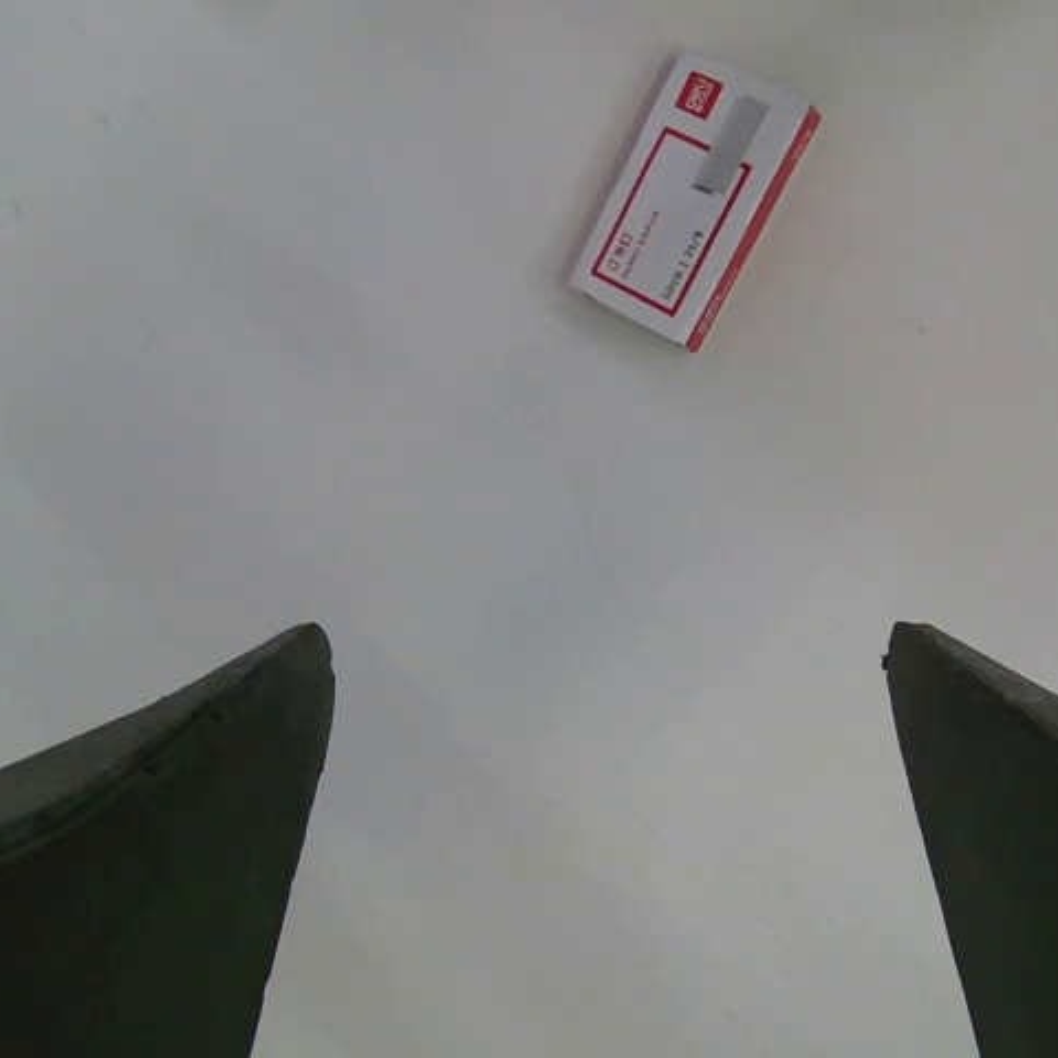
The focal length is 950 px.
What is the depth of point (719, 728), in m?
0.266
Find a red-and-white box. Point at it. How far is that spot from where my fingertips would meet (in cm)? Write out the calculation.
Where the fingertips would meet: pixel (609, 648), depth ≈ 14.9 cm
Red-and-white box: pixel (728, 131), depth ≈ 24.5 cm
Forward = object depth - fingertip depth = 24.5 - 14.9 = 9.6 cm
Right of the fingertips ≈ 2.9 cm
Down from the fingertips ≈ -12.2 cm
Distance = √(forward² + right² + down²) = √(9.6² + 2.9² + (-12.2)²) = 15.8 cm
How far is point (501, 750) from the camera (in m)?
0.285
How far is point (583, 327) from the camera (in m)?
0.268
